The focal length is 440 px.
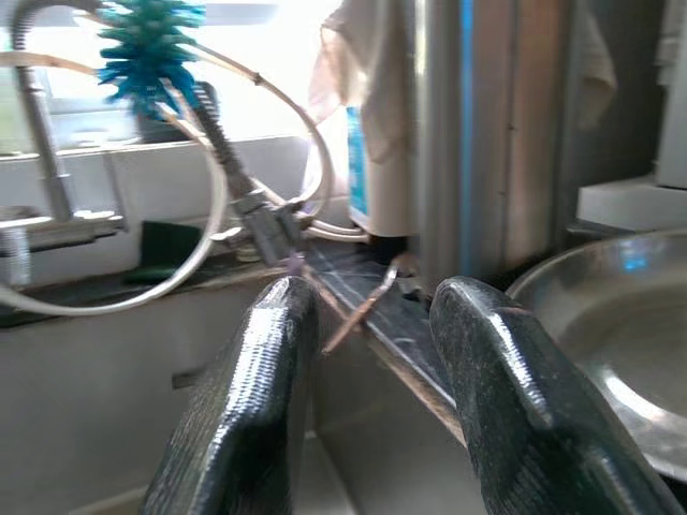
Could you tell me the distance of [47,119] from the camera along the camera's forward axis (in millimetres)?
359

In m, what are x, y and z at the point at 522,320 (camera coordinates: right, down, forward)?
(0.030, 0.011, 0.073)

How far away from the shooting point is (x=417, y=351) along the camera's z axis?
0.272 metres

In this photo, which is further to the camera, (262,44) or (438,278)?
(262,44)

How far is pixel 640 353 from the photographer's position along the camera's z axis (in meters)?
0.228

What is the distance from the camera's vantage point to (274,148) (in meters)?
0.476

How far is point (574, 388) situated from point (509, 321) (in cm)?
1.5

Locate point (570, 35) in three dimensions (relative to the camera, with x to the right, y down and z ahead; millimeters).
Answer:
(144, -142, 270)

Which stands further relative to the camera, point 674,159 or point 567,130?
point 674,159

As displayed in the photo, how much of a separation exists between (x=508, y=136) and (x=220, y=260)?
312mm

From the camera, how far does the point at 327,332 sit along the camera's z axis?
1.260 feet

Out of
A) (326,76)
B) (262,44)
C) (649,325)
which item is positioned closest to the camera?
(649,325)

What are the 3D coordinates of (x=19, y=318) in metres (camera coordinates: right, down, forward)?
(-0.292, 0.055, 0.376)

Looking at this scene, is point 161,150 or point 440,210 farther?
point 161,150

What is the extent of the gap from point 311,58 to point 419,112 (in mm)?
191

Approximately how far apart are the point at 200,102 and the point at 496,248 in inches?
8.85

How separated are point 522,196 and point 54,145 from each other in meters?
0.386

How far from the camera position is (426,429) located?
0.240 m

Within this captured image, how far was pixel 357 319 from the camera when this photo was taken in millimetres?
322

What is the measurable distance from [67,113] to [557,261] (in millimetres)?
498

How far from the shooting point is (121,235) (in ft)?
1.421

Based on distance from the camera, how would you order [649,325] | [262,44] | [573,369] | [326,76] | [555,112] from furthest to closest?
[262,44] > [326,76] > [555,112] > [649,325] > [573,369]

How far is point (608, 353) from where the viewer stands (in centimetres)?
23.5
